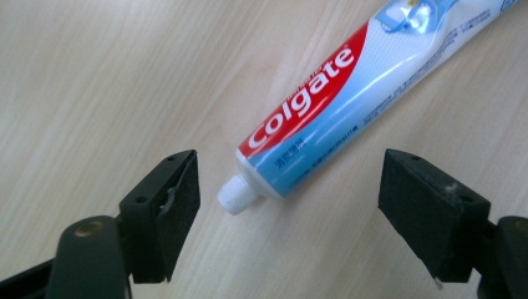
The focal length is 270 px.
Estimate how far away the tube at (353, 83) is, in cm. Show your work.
Real size ≈ 3.9 cm
Edges: (330, 56), (379, 114)
Apparent size = √((379 - 330)² + (114 - 56)²) = 76 px
Depth = focal length · real size / apparent size = 270 · 3.9 / 76 = 13.9 cm
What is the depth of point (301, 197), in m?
0.17
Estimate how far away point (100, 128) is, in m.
0.20
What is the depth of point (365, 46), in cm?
13.5
